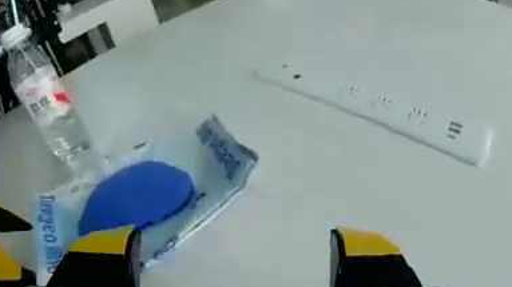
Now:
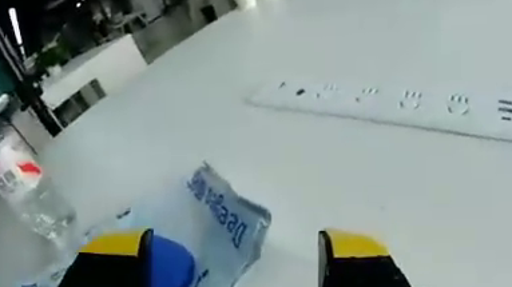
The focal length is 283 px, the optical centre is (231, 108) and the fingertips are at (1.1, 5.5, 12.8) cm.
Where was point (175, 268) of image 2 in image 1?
[179, 189]
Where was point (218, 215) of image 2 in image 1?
[218, 154]
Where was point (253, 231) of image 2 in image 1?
[244, 168]
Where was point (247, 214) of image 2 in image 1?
[241, 155]
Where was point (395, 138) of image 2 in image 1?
[362, 128]
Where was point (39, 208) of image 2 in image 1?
[61, 133]
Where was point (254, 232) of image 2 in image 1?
[245, 169]
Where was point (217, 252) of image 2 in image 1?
[213, 182]
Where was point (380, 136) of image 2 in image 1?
[351, 125]
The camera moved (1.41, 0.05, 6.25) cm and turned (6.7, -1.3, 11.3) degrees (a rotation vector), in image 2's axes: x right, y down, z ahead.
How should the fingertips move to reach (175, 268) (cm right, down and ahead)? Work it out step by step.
In image 1: (179, 189)
Lens distortion: too large to triangulate
Estimated depth ≈ 14.9 cm
Right of the camera ≈ -3.4 cm
Down from the camera ≈ 9.8 cm
Offset = (right, down, depth) − fingertips = (-3.4, 9.8, 14.9) − (1.1, 5.5, 12.8) = (-4.5, 4.3, 2.1) cm
Between the fingers? no
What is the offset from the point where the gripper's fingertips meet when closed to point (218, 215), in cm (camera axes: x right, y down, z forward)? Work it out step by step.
In image 1: (218, 154)
Lens distortion: too large to triangulate
Estimated depth ≈ 16.8 cm
Right of the camera ≈ -0.8 cm
Down from the camera ≈ 6.7 cm
Offset = (right, down, depth) − fingertips = (-0.8, 6.7, 16.8) − (1.1, 5.5, 12.8) = (-1.9, 1.2, 4.0) cm
Between the fingers? no
